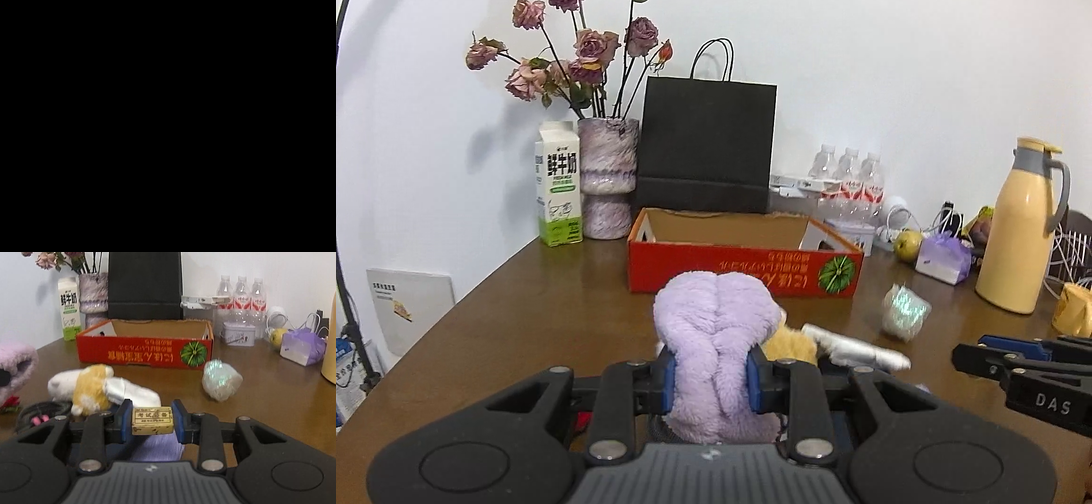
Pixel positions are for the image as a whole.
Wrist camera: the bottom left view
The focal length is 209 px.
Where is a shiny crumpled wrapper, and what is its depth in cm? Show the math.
Location: (220, 380)
Edges: (209, 396), (230, 364)
Size in the image = √((230 - 209)² + (396 - 364)²) = 38 px
Real size ≈ 6.1 cm
Depth = focal length · real size / size in the image = 209 · 6.1 / 38 = 33.5 cm
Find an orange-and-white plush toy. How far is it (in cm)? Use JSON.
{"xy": [93, 388], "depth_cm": 27.1}
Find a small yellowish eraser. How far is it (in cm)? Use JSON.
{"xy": [152, 421], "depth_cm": 12.7}
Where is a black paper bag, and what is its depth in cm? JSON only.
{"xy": [145, 282], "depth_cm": 64.8}
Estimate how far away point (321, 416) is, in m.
0.245
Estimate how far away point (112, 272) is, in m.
0.666
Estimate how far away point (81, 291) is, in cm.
69.6
